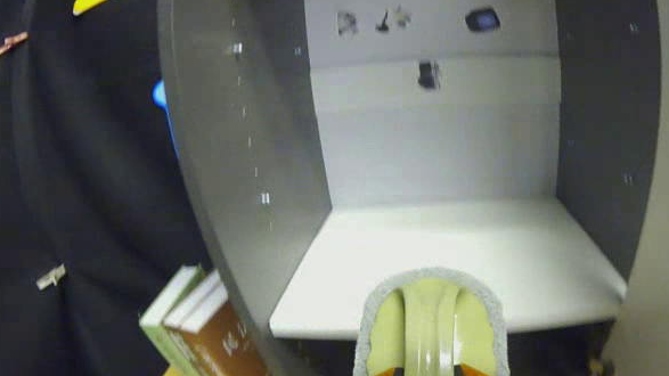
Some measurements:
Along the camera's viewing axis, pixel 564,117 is 0.427 meters out.
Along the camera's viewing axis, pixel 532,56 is 0.429 meters out.
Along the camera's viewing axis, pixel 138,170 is 0.642 meters out.
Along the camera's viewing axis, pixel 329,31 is 0.484 meters out.
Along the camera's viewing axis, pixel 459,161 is 0.509 meters out.
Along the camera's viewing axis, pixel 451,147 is 0.505 meters out.
